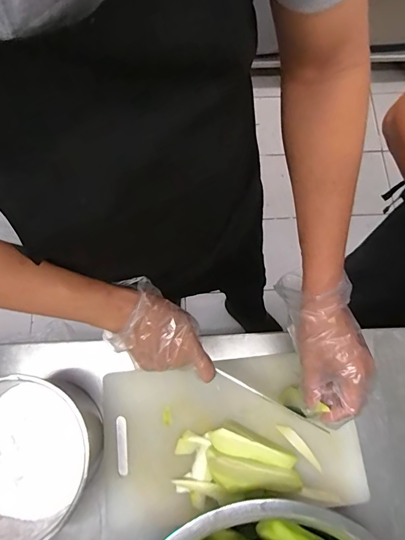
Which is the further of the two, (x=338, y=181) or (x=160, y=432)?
(x=160, y=432)

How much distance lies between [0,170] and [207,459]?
1.482 ft

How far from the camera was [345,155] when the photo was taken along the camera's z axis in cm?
36.9

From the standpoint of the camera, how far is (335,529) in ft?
1.384

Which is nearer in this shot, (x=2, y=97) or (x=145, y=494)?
(x=2, y=97)

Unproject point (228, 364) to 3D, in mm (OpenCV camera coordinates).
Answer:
(41, 145, 570)

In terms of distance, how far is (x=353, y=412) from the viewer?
0.411m

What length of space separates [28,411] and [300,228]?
47.9 centimetres

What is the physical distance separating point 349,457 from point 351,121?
1.519ft

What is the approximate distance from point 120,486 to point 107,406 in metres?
0.110

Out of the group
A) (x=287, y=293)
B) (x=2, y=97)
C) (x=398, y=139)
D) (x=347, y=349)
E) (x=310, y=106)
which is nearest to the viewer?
(x=2, y=97)

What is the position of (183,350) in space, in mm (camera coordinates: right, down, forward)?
(-23, 97, 445)

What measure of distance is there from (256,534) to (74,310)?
371 millimetres

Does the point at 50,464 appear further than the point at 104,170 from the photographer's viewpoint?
Yes

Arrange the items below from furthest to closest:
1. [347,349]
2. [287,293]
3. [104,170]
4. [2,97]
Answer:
[287,293] → [347,349] → [104,170] → [2,97]

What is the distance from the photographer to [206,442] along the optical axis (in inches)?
21.25

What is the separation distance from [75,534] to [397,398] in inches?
20.42

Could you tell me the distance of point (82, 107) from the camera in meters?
0.211

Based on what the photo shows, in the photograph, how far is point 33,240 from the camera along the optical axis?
0.893ft

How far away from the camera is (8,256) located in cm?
39.3

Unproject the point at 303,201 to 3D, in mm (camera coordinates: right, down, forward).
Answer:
(114, -78, 408)

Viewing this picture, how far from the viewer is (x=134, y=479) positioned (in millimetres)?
540

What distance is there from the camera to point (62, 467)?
0.536 m
